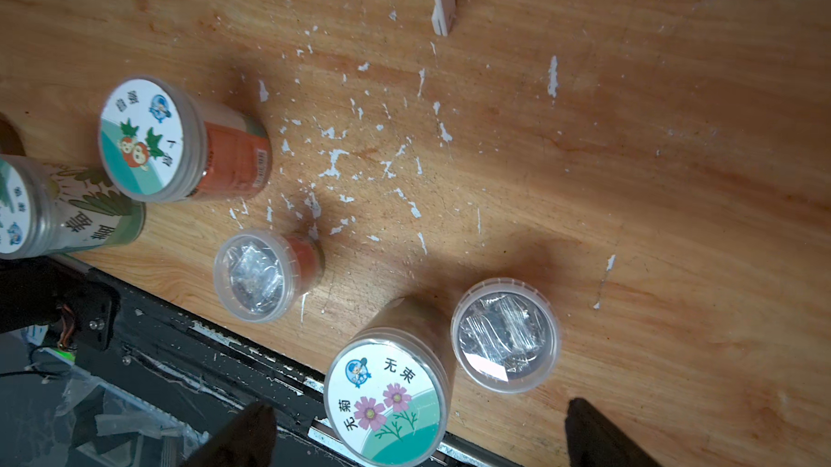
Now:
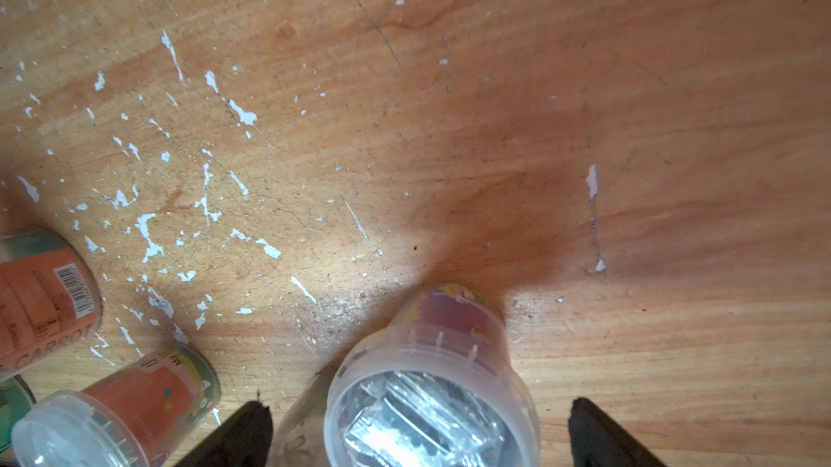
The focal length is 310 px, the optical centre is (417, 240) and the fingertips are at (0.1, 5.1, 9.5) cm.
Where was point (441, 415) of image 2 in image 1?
[516, 327]
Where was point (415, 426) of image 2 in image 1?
[500, 329]
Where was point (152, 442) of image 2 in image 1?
[302, 286]
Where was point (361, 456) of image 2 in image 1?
[465, 336]
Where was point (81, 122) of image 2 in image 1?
[333, 78]
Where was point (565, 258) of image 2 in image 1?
[581, 294]
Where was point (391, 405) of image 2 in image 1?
[493, 314]
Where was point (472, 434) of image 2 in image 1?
[528, 341]
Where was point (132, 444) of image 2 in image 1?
[299, 280]
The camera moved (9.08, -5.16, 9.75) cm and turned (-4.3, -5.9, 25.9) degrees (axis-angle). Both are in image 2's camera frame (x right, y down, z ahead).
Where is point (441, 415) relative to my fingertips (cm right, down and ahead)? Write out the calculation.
Same point in image 1: (516, 327)
Lens distortion: small
Without the rotation = (516, 327) rotated by (4.3, 5.9, -25.9) degrees = (574, 246)
Shift in y = 246 - 415 = -169 px
Pixels from centre = 246 - 240 = 6 px
Depth = (focal length × move down - pixels from centre × move ahead) / shift = (310 × (-5.16) - 6 × 9.75) / (-169) = (-1599.6 - 58.5) / (-169) = -1658.1 / (-169) = 9.8 cm
Right of the camera ≈ 0.8 cm
Down from the camera ≈ 5.2 cm
From the fingertips = (right, down, depth) - fingertips = (0.8, 5.2, 9.8) - (0.1, 5.1, 9.5) = (0.7, 0.1, 0.3) cm
Between the fingers? yes
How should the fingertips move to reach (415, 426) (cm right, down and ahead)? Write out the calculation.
Same point in image 1: (500, 329)
Lens distortion: small
Without the rotation = (500, 329) rotated by (4.3, 5.9, -25.9) degrees = (559, 255)
Shift in y = 255 - 426 = -171 px
Pixels from centre = 255 - 240 = 15 px
Depth = (focal length × move down - pixels from centre × move ahead) / shift = (310 × (-5.16) - 15 × 9.75) / (-171) = (-1599.6 - 146.25) / (-171) = -1745.85 / (-171) = 10.2 cm
Right of the camera ≈ -0.1 cm
Down from the camera ≈ 5.7 cm
From the fingertips = (right, down, depth) - fingertips = (-0.1, 5.7, 10.2) - (0.1, 5.1, 9.5) = (-0.2, 0.6, 0.7) cm
Between the fingers? yes
